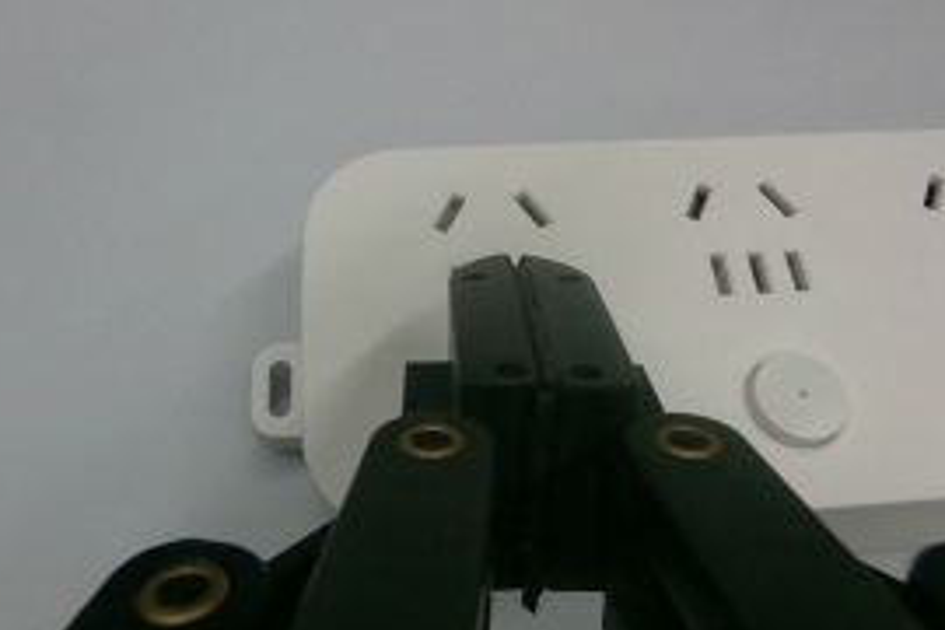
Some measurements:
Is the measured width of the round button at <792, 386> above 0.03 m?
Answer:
No.
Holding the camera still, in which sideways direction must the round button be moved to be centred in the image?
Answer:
left
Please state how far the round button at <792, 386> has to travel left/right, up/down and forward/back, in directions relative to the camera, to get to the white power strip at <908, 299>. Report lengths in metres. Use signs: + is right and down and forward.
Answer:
(0.023, -0.014, 0.009)
